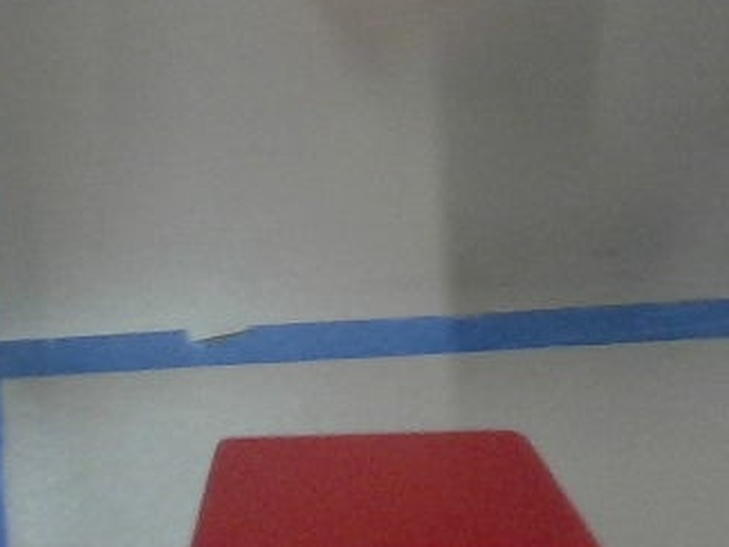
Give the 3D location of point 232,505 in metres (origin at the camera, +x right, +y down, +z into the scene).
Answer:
(-0.017, 0.030, 0.134)

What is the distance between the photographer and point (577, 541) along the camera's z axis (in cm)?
12.4

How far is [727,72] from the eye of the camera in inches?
10.09

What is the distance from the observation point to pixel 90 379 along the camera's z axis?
26.5cm

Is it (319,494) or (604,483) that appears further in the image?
(604,483)

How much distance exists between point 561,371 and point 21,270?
14.0cm

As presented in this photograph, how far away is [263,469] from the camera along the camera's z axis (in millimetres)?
147

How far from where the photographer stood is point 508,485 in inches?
5.58

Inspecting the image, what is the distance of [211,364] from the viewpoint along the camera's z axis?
26.5 centimetres

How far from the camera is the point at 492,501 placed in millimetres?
136

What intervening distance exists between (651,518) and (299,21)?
6.13 inches

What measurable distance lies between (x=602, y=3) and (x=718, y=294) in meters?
0.08

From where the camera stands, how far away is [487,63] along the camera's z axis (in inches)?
10.03

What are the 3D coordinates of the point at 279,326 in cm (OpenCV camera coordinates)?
(-2.2, 1.3, 26.4)

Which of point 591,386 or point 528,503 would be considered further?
point 591,386

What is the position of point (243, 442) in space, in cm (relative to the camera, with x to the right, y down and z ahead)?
(-1.9, 2.6, 15.9)

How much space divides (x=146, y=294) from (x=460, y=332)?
0.08m

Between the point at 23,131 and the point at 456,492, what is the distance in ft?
0.54

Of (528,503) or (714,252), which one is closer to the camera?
(528,503)

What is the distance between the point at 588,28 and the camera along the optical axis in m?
0.25
